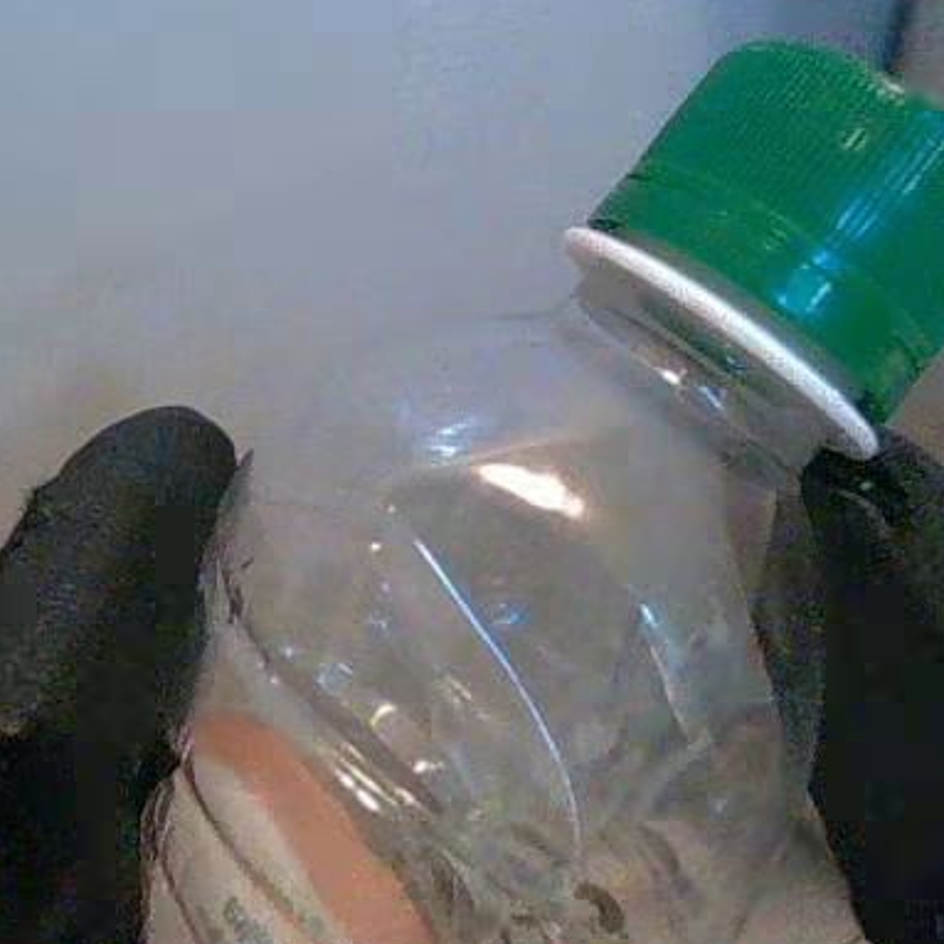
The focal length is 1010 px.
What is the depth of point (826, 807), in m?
0.079
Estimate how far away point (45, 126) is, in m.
0.280
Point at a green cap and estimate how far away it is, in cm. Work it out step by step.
Position in the image: (817, 183)
Endpoints: (756, 302), (903, 89)
Apparent size = sqrt((903 - 756)^2 + (302 - 89)^2) = 259 px
Actual size: about 1.9 cm
Distance from the camera = focal length * actual size / apparent size = 1010 * 1.9 / 259 = 7.4 cm
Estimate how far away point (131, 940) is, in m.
0.071
